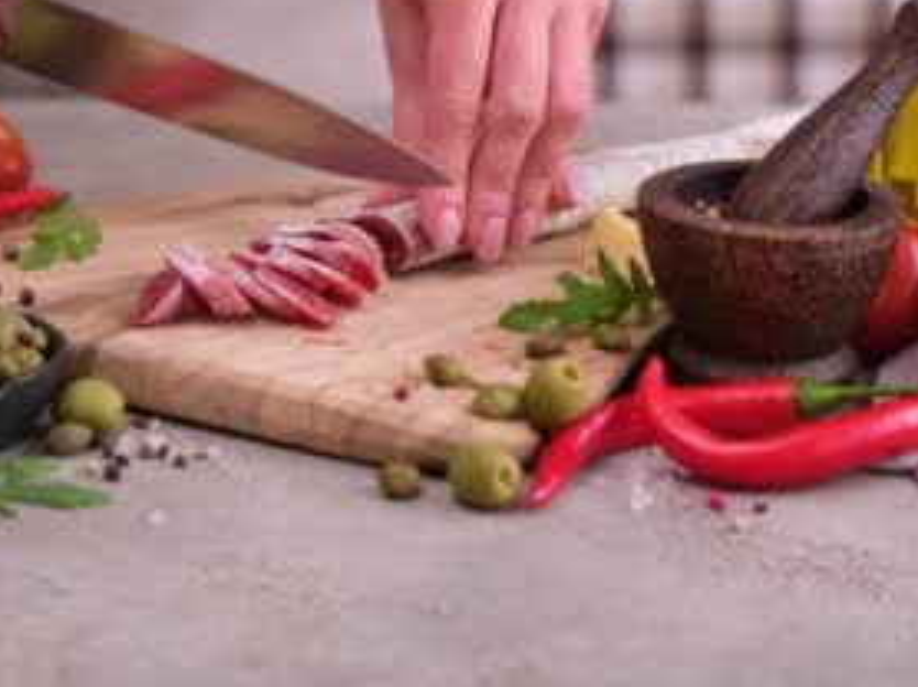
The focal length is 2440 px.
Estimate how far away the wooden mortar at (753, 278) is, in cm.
119.6
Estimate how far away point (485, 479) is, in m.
1.131
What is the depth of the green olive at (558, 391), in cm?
117.8
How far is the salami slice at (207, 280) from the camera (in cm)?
131.2
